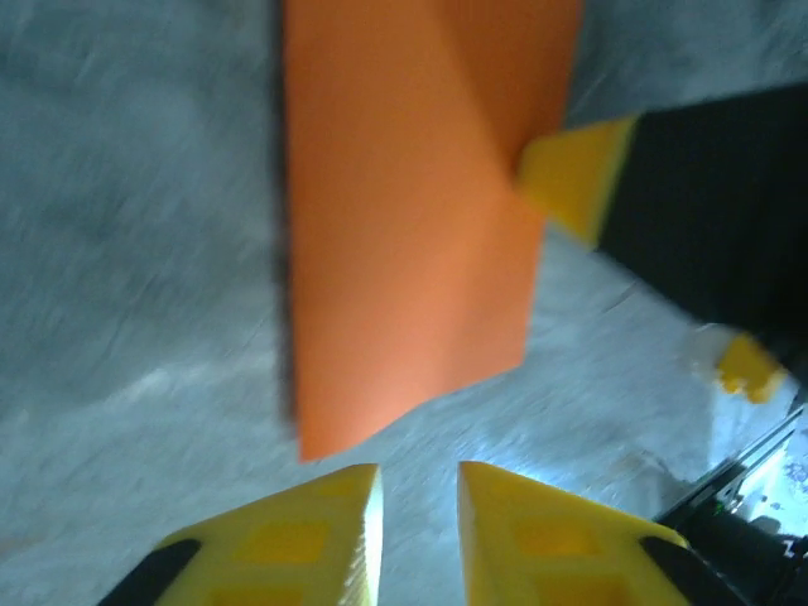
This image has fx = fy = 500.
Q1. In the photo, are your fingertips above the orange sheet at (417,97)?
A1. No.

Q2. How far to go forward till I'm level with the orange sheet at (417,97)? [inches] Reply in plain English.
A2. The approach-axis offset between the TCP and the orange sheet at (417,97) is 2.6 inches.

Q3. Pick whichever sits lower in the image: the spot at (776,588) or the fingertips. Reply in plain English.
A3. In the image, the spot at (776,588) appears lower than the fingertips.

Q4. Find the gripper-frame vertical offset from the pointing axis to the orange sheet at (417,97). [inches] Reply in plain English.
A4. For the arm to point straight at the orange sheet at (417,97), its up/down shift in the end effector's frame is 2.6 inches up.

